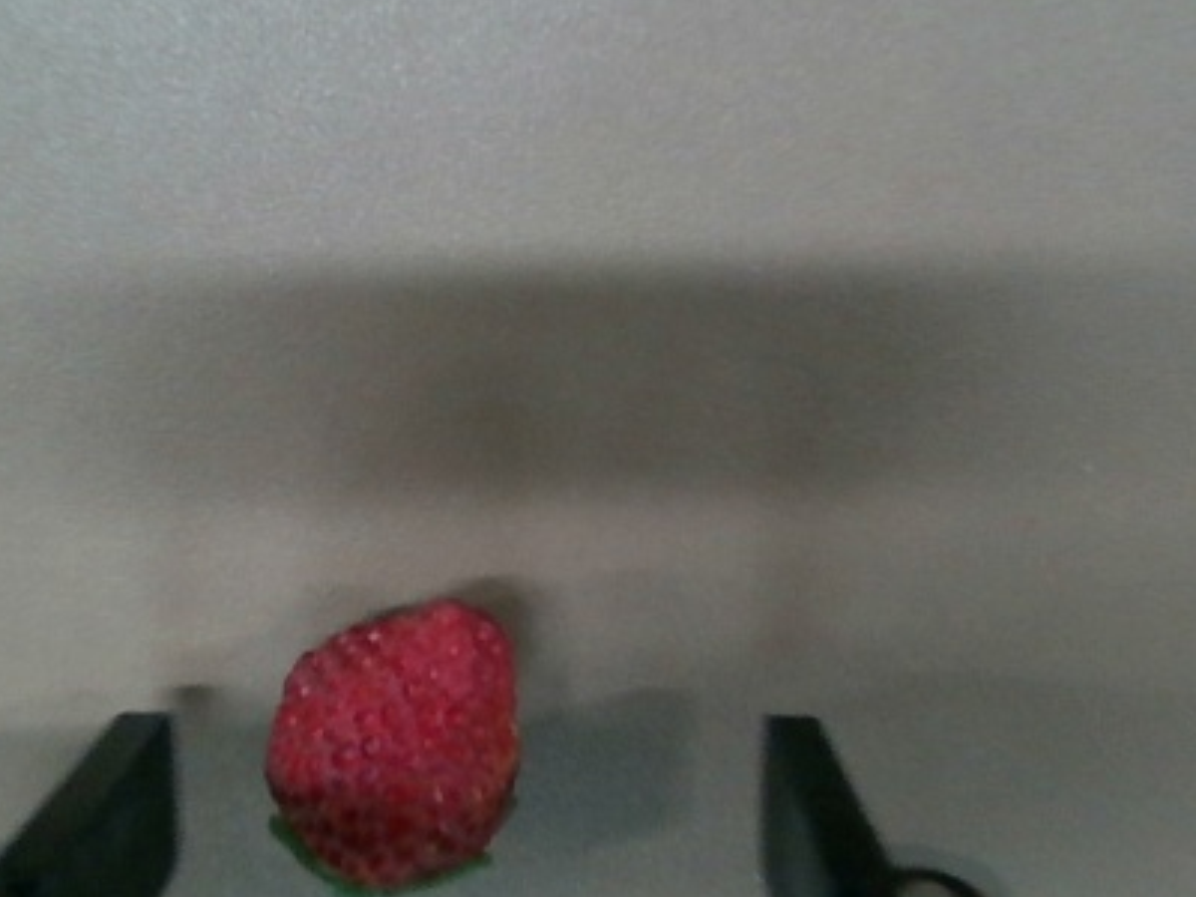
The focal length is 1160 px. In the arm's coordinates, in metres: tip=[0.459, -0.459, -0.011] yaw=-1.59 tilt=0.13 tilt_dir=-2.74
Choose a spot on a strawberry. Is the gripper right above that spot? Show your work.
Strawberry: at (396, 725)
Spot straight below the gripper: (468, 756)
Gap right in the image ≈ -0.007 m
Gap up in the image ≈ 0.020 m
Image right, in the arm's axes = (cos(yaw), sin(yaw)) = (cos(-1.59), sin(-1.59)) = (-0.019, -1.000)
Image up, in the arm's axes = (-sin(yaw), cos(yaw)) = (1.000, -0.019)
Move = gap right × image right + gap up × image up = -0.007 × (-0.019, -1.000) + 0.020 × (1.000, -0.019) = (0.020, 0.007) m
New position = tip + move = (0.459, -0.459) + (0.020, 0.007) = (0.479, -0.452) m
Distance to move = √(0.020² + 0.007²) = 0.021 m
Lined up (within 0.02 m)? 0.021 ≥ 0.02, so no
